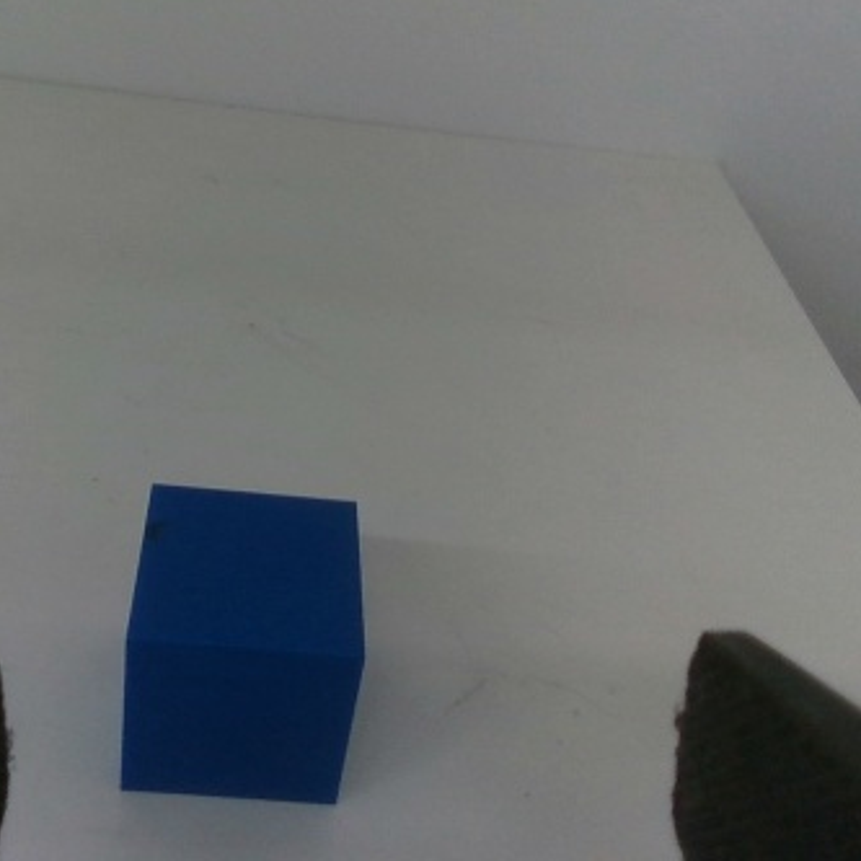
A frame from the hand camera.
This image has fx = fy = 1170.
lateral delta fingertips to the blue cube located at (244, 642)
Left: 1.4 centimetres
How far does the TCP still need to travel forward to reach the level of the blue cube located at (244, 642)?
~10.6 centimetres
